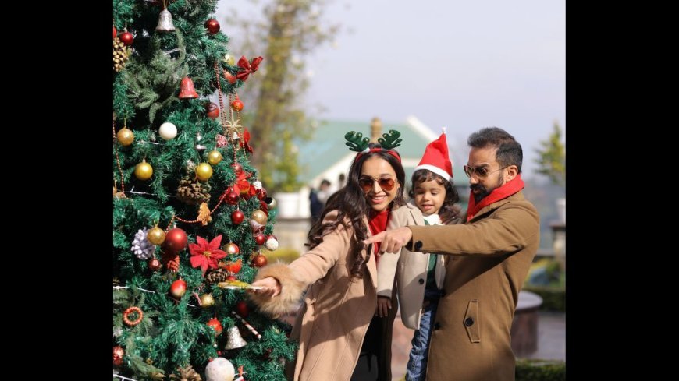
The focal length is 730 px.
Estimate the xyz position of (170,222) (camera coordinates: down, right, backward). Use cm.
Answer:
(14, -74, -318)

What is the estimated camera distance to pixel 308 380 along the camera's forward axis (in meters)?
3.55

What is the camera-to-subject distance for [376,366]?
3738 mm

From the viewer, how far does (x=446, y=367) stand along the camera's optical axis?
343 centimetres

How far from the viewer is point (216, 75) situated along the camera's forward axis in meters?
3.47

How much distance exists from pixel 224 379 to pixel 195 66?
1.44 m

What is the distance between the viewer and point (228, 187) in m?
3.36

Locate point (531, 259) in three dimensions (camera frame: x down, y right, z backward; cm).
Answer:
(32, 90, -342)

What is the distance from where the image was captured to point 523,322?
9312 millimetres

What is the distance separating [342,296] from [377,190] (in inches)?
22.4

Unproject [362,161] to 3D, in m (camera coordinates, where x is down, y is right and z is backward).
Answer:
(-0.15, 0.12, -3.77)

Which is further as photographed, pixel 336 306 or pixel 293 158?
pixel 293 158

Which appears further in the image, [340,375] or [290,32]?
[290,32]

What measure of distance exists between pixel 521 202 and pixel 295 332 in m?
1.32

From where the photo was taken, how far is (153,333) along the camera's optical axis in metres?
3.16

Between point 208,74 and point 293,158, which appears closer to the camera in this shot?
point 208,74

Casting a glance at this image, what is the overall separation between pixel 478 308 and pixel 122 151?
1.76m

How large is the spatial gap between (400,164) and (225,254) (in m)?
1.03

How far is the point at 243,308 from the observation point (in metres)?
3.41

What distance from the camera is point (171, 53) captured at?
3.29m

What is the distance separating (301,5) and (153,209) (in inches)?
760
